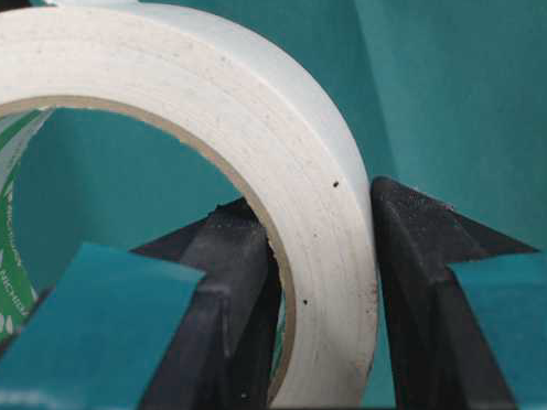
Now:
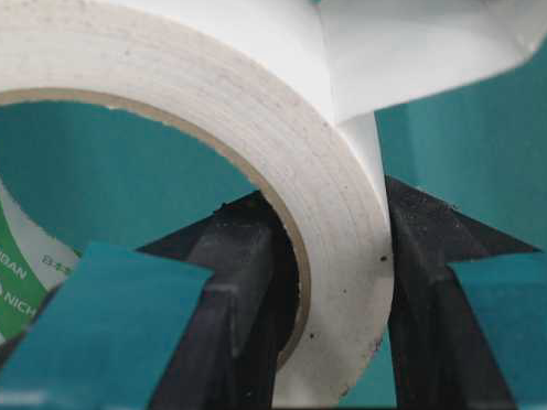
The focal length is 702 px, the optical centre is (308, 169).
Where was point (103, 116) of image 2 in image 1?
[60, 208]
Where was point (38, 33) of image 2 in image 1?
moved
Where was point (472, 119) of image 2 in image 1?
[395, 170]
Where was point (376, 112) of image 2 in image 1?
hidden
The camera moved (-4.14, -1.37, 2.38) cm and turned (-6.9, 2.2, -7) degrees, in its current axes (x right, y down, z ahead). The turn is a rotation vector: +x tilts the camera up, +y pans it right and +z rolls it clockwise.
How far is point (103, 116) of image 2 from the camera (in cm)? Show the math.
In image 1: (60, 208)
Lens distortion: small
Corrected for the turn = (60, 208) rotated by (6.9, -2.2, 7) degrees = (31, 91)
Parallax in x = 31 - 103 = -72 px
Pixels from centre = 31 - 308 = -277 px
Depth = (focal length × move right - pixels from centre × move ahead) / parallax = (702 × (-4.14) - (-277) × 2.38) / (-72) = (-2906.28 - (-659.26)) / (-72) = -2247.02 / (-72) = 31.2 cm
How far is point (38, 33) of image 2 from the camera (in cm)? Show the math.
In image 1: it moved, so can't triangulate
Estimated depth ≈ 9.6 cm
